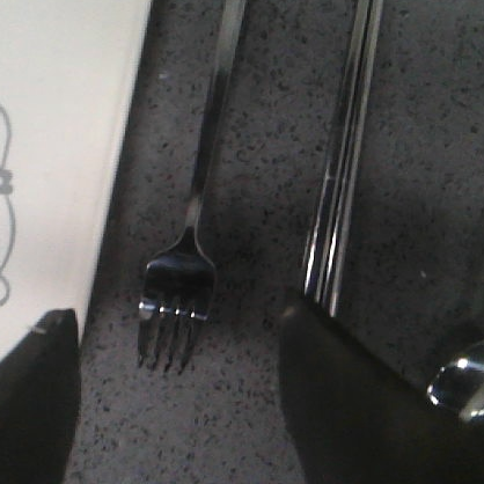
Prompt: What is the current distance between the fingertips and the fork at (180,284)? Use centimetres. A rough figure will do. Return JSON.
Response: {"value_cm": 9}

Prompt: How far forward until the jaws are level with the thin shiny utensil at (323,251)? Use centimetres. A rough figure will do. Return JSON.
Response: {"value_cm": 9}

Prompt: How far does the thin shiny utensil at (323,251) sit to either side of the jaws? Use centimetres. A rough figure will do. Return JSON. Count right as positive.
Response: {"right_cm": 5}

